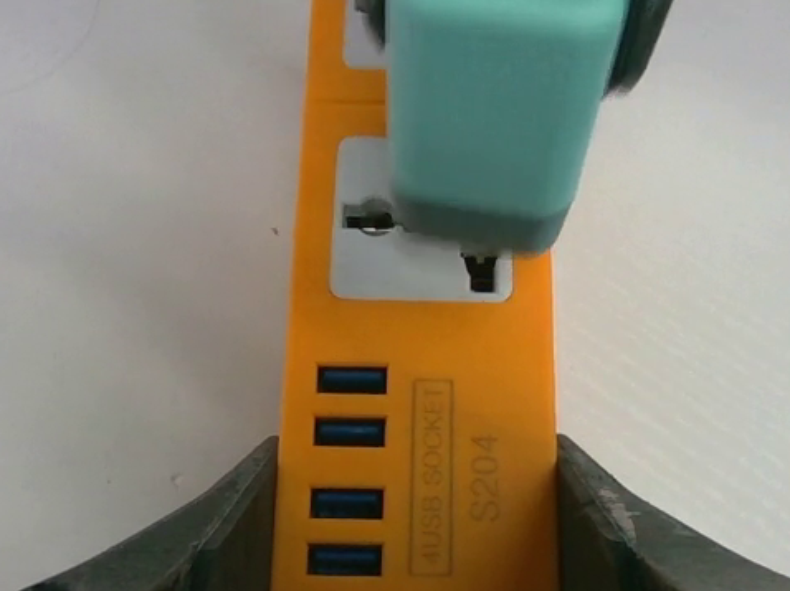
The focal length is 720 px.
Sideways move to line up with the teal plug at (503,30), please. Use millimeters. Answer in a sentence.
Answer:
Measured left/right from the fingertips, the teal plug sits 10 mm to the right.
